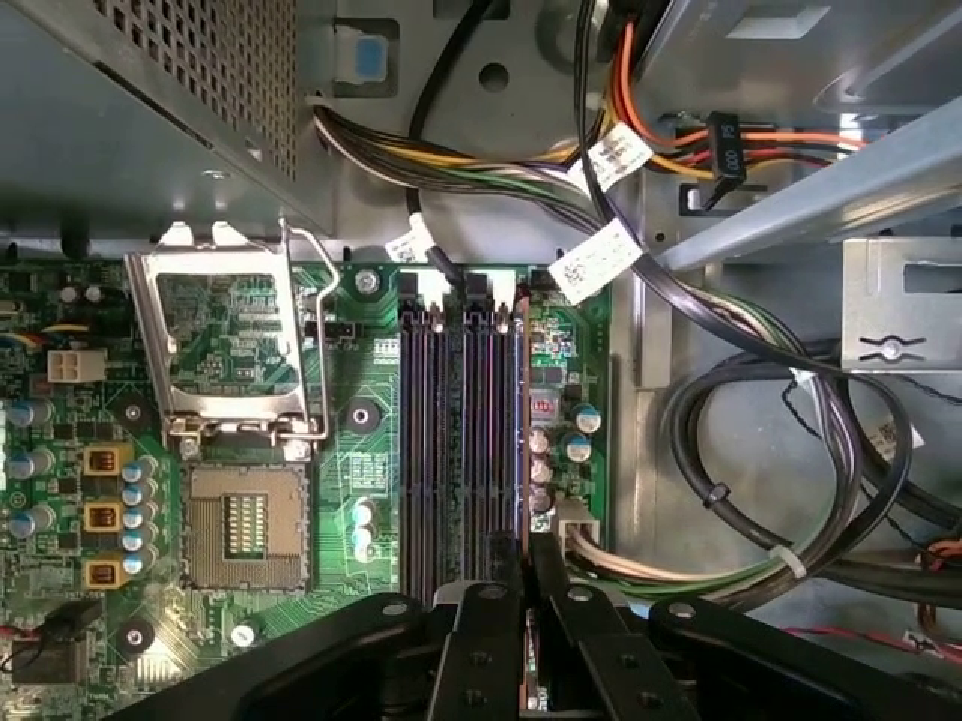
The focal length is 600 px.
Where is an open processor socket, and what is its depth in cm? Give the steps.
Position in the image: (248, 526)
Edge pixels: (185, 527), (307, 527)
Size in pixels = 307 - 185 = 122 px
Real size: about 4.0 cm
Distance = focal length * real size / size in pixels = 600 * 4.0 / 122 = 19.7 cm
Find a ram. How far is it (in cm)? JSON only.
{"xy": [522, 422], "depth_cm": 18.6}
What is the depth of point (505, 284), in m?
0.18
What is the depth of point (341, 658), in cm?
9.0
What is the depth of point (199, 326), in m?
0.19
